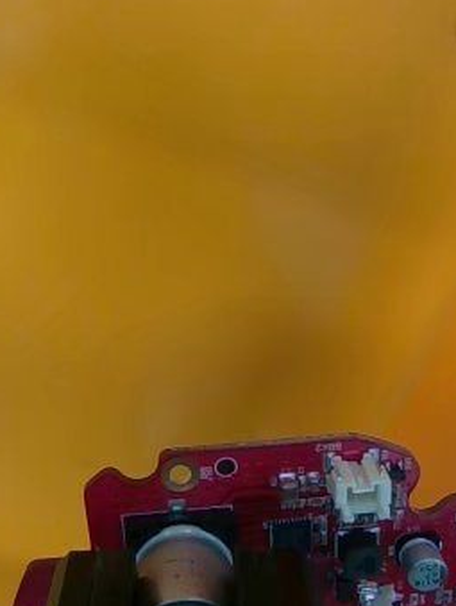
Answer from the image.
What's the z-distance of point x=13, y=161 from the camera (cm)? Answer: 17 centimeters
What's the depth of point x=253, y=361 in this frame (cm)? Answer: 21 centimeters
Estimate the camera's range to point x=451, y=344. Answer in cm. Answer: 21 centimeters
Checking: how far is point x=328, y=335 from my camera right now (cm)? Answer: 21 centimeters
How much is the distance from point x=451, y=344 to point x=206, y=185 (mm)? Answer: 90 millimeters
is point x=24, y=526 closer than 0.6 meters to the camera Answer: Yes
